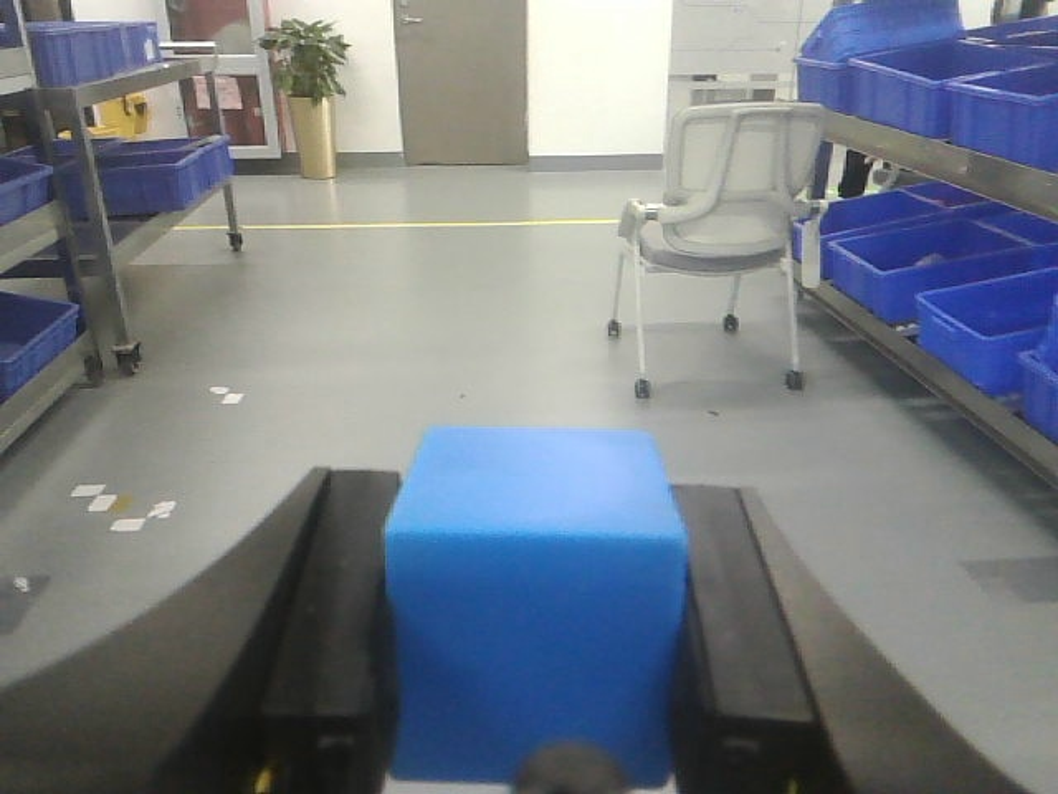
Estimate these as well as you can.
The blue block seen at (538,541) has a width of three centimetres.
